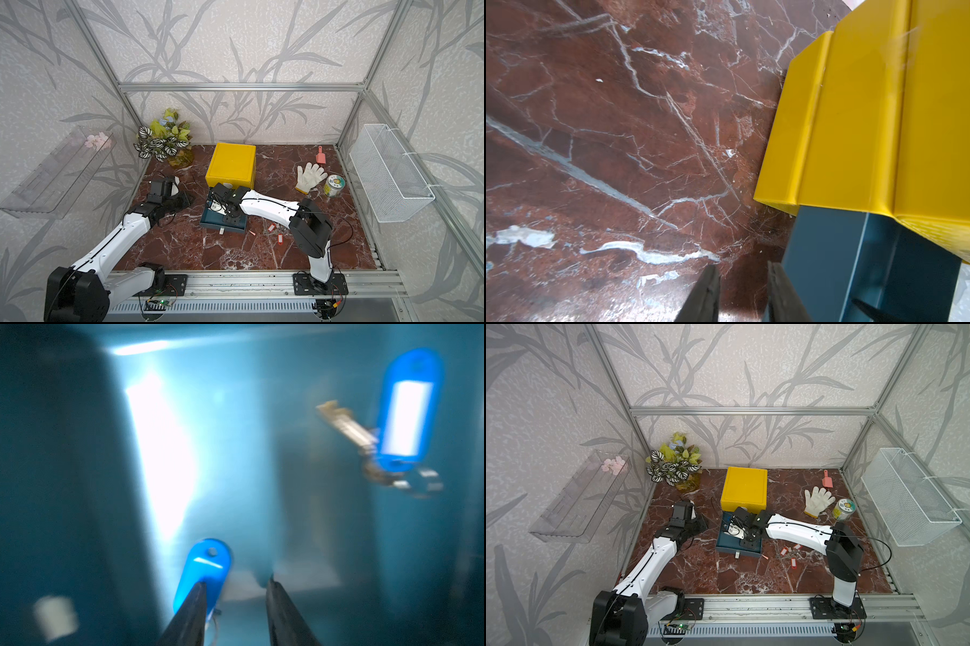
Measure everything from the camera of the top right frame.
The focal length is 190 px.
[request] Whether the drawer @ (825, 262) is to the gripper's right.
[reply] Yes.
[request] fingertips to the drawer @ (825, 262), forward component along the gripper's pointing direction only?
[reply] 1 in.
